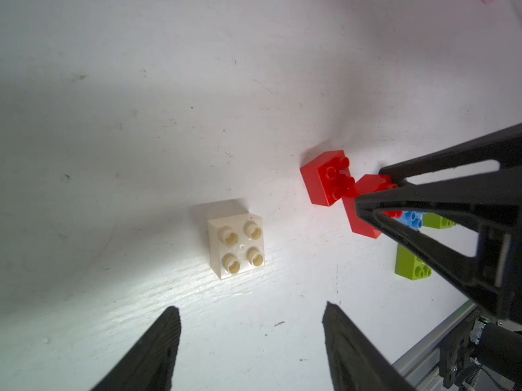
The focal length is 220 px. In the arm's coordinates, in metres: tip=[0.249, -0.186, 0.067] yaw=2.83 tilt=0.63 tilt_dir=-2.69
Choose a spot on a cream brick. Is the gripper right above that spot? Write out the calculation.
Cream brick: pixel (236, 245)
Where the gripper would land: (223, 280)
Offset right in the picture ≈ 0.008 m
Offset up in the picture ≈ 0.020 m
Picture right, in the arm's axes = (cos(yaw), sin(yaw)) = (cos(2.83), sin(2.83)) = (-0.952, 0.307)
Picture up, in the arm's axes = (-sin(yaw), cos(yaw)) = (-0.307, -0.952)
Move = offset right × picture right + offset up × picture up = 0.008 × (-0.952, 0.307) + 0.020 × (-0.307, -0.952) = (-0.014, -0.017) m
Goal = tip + move = (0.249, -0.186) + (-0.014, -0.017) = (0.235, -0.203) m
Length of the move = √((-0.014)² + (-0.017)²) = 0.022 m
Lined up (within 0.02 m)? 0.022 ≥ 0.02, so no
